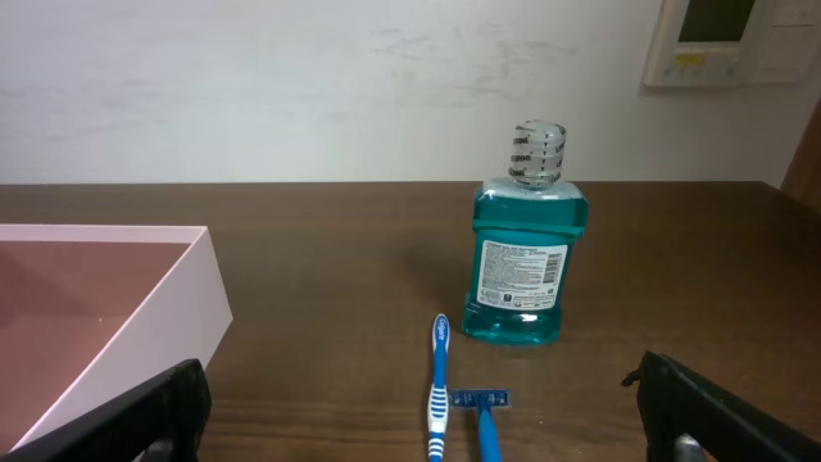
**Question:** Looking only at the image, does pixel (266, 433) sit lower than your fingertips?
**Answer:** Yes.

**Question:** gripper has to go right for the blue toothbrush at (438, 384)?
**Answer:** Yes.

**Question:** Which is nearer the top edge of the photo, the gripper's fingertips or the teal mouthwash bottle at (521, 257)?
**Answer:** The teal mouthwash bottle at (521, 257).

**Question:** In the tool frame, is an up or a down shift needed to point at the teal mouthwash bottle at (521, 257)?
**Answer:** Down.

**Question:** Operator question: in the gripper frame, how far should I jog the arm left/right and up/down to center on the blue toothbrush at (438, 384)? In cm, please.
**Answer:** Right by 2.0 centimetres, down by 14.4 centimetres.

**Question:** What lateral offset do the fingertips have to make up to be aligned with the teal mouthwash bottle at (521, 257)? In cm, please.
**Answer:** Right by 7.8 centimetres.

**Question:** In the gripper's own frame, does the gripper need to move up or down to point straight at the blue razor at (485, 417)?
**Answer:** Down.

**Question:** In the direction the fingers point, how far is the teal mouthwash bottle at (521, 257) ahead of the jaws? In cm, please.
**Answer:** 18.3 centimetres.

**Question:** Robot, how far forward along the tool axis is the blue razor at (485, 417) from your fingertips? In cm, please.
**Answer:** 11.4 centimetres.

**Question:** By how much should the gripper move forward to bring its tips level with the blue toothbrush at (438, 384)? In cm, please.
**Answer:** 14.4 centimetres.

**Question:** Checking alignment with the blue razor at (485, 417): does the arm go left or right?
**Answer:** Right.

